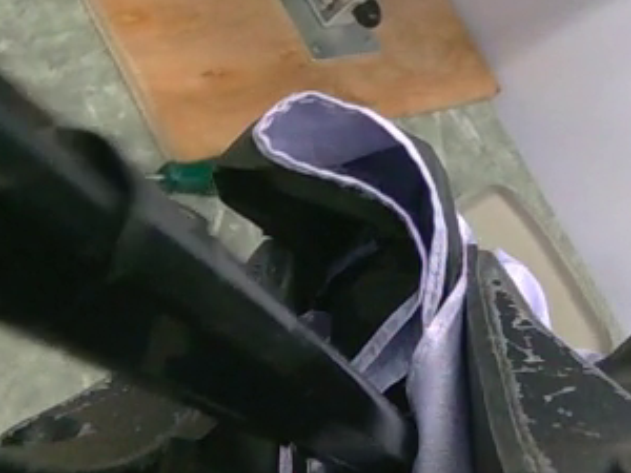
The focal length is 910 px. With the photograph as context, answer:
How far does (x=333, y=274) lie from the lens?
0.419 ft

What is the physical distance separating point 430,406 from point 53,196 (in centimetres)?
7.0

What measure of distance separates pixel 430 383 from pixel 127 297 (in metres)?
0.061

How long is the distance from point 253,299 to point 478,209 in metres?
0.701

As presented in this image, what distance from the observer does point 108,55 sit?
599 mm

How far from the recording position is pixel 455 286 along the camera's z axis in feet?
0.380

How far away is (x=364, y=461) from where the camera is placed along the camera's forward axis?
0.316 ft

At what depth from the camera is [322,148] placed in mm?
125

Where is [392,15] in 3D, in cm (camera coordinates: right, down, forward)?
(7.3, -20.7, 83.6)

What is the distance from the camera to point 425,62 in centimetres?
84.2

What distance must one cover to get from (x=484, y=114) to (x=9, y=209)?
34.73 inches

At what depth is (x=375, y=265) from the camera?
125 millimetres

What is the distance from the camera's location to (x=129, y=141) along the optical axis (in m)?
0.580

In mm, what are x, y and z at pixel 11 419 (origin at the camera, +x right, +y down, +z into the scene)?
(-141, 85, 457)

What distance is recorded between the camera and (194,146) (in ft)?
1.968

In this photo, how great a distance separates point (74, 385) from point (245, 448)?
0.420 meters

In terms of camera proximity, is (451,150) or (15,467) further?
(451,150)

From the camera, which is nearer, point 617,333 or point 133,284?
point 133,284

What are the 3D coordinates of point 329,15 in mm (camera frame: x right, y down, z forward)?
(12, -180, 734)

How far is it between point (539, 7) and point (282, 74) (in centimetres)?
32.2
